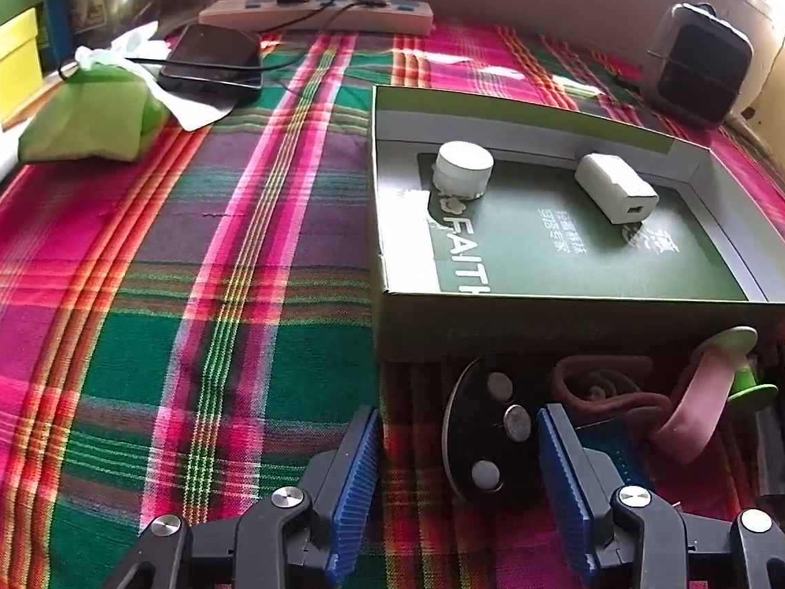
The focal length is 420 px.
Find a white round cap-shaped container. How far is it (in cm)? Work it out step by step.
Location: (462, 167)
Opposite edges: (435, 164), (489, 174)
Size in the image = sqrt((489 - 435)^2 + (174 - 164)^2) = 55 px
Real size: about 2.6 cm
Depth = focal length * real size / size in the image = 420 * 2.6 / 55 = 19.9 cm
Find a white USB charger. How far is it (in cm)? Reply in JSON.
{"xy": [614, 185], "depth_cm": 20.7}
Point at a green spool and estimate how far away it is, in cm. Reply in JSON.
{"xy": [750, 385], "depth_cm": 13.8}
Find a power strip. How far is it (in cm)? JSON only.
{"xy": [316, 10], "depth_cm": 33.3}
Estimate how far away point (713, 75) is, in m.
0.345
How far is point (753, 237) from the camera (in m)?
0.224
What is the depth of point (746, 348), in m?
0.148
